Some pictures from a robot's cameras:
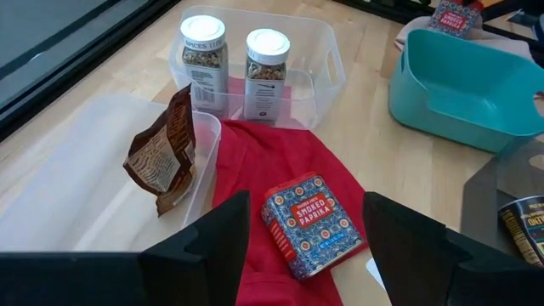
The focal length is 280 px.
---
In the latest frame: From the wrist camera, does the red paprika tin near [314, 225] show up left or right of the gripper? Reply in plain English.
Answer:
Looks like right.
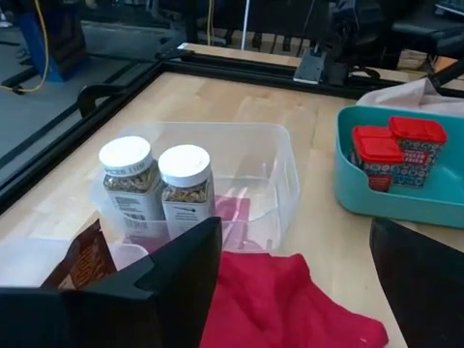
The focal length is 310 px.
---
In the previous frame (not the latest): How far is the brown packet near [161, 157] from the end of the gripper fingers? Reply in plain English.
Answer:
160 mm from the fingertips.
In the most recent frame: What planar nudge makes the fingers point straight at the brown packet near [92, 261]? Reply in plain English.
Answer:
Move 124 mm to the left and 71 mm down.
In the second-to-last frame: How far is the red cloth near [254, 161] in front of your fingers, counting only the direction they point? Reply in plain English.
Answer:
Around 178 mm forward.
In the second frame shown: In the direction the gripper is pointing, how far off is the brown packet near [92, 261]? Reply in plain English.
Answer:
About 83 mm.
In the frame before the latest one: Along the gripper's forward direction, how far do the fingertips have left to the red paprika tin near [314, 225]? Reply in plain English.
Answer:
Approx. 111 mm.
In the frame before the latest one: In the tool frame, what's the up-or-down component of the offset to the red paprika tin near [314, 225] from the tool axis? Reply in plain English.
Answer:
85 mm down.
